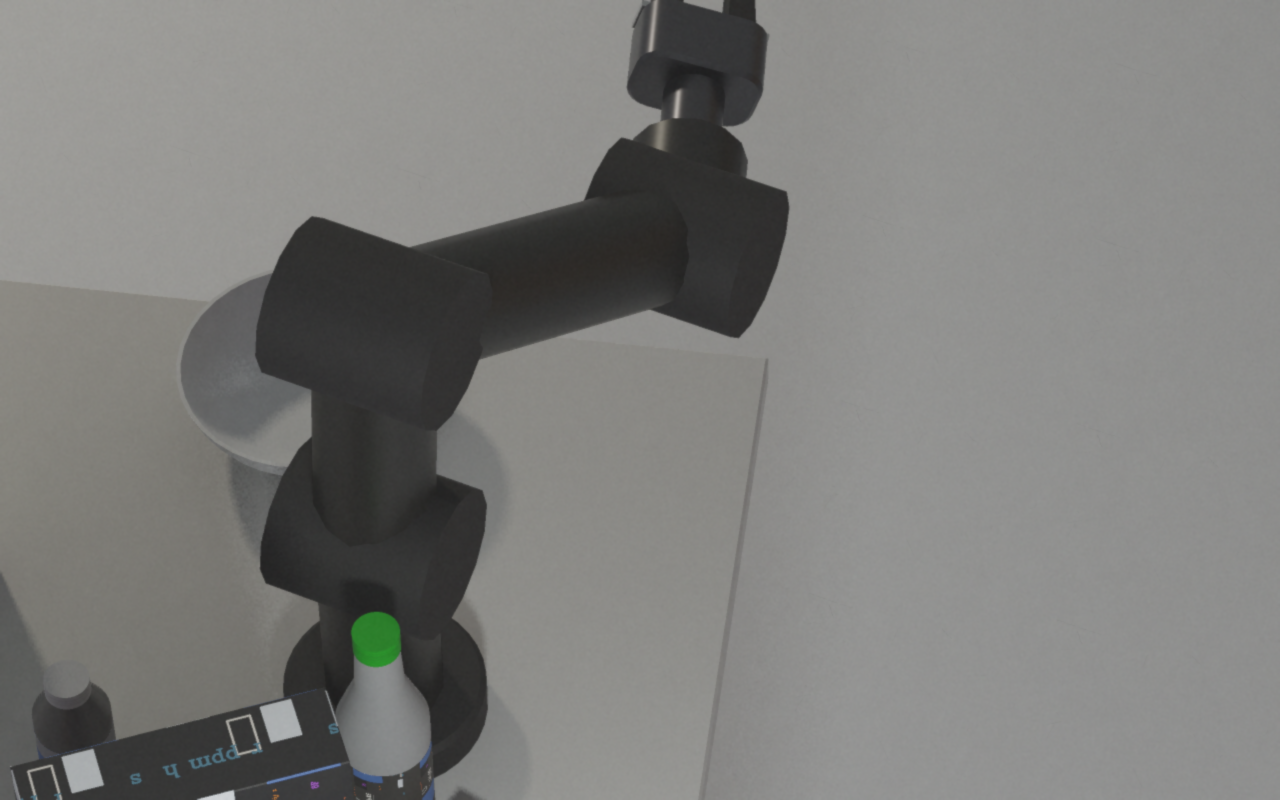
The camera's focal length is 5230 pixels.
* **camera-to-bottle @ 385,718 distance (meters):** 3.28
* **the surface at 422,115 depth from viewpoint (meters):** 4.69
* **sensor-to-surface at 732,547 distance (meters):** 3.57
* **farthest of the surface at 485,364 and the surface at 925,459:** surface at 925,459
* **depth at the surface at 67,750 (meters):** 3.37
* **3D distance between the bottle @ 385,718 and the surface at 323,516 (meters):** 0.13
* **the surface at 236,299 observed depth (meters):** 3.64
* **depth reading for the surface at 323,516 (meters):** 3.28
